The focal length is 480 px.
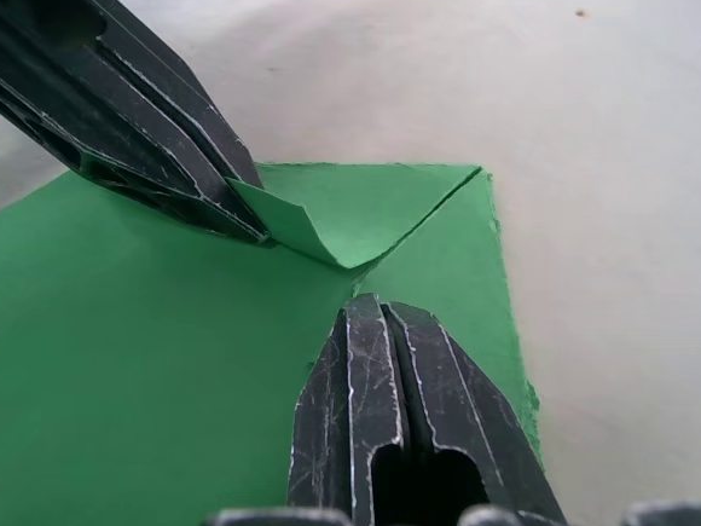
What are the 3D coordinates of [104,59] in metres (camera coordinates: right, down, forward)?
(-0.049, -0.041, 0.093)

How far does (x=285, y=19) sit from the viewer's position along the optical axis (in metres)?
0.184

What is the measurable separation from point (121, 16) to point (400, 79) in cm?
9.4

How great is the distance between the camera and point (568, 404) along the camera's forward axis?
0.097 m

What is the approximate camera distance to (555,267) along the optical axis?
117 mm

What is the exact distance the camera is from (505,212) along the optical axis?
0.409 feet

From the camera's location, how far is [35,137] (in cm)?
9.9

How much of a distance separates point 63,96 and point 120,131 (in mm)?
12

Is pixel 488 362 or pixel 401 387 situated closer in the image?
pixel 401 387

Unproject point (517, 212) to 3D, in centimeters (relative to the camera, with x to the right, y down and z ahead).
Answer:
(4.4, -1.4, 12.5)

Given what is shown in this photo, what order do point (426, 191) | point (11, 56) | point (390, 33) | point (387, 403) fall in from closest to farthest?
point (387, 403) → point (11, 56) → point (426, 191) → point (390, 33)

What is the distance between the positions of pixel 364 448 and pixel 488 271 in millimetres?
67

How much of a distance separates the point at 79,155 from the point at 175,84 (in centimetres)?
2.5

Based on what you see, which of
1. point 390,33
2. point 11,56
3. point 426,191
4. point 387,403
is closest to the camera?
point 387,403

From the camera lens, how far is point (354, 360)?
0.069 m

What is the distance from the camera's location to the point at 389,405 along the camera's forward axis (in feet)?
0.204

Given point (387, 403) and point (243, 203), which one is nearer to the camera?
point (387, 403)

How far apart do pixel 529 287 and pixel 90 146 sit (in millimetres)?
100

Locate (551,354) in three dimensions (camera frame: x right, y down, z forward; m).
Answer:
(0.044, 0.020, 0.104)

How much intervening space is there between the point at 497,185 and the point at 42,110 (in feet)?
0.352

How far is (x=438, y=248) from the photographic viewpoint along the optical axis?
114 mm

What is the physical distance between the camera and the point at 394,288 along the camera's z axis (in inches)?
4.15

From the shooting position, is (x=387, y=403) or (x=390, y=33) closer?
(x=387, y=403)
